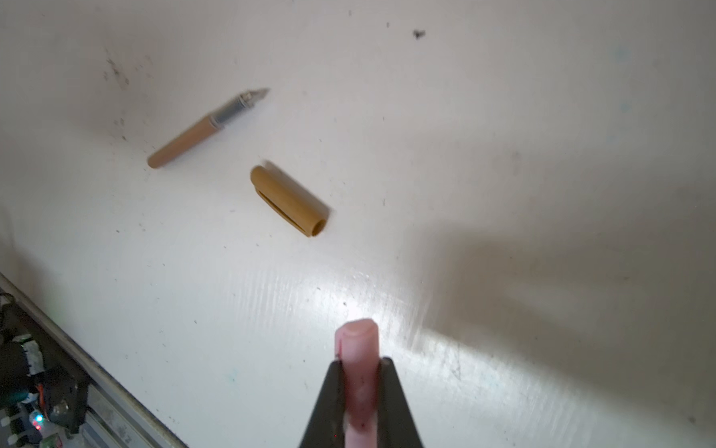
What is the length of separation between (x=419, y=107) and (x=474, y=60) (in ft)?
0.10

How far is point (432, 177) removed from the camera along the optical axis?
13.6cm

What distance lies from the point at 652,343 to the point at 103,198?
39.7 cm

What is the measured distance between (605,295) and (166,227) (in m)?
0.28

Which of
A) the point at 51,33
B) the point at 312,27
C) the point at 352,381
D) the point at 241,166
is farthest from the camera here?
the point at 51,33

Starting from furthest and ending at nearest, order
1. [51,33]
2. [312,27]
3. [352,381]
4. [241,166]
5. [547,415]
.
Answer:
[51,33], [241,166], [312,27], [547,415], [352,381]

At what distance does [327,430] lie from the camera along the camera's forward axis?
0.07 meters

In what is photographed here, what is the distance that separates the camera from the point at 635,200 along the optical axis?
0.11 metres

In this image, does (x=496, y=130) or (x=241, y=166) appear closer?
(x=496, y=130)

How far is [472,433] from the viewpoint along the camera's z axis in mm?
132

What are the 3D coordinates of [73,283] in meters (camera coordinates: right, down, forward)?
(-0.307, 0.060, 0.287)

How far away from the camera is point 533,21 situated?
118mm

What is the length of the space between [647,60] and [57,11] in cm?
49.9

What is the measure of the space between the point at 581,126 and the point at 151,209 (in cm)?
29.4

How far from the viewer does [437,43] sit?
0.13 m

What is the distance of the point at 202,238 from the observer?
20.4 centimetres

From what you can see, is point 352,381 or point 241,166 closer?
point 352,381

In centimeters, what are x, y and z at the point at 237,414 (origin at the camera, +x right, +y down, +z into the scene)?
(-8.7, 12.8, 19.4)

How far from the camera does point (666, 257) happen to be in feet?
0.34

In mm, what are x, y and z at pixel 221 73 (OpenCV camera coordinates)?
(-98, -101, 192)

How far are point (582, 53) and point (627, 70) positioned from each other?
0.02 meters

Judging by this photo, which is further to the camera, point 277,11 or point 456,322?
point 277,11

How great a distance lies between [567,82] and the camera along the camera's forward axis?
114mm
